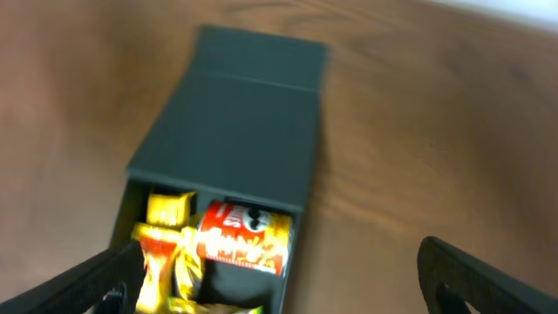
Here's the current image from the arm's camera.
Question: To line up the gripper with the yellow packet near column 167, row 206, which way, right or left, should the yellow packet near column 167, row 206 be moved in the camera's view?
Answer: right

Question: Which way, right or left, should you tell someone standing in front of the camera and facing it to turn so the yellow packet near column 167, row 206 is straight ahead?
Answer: right

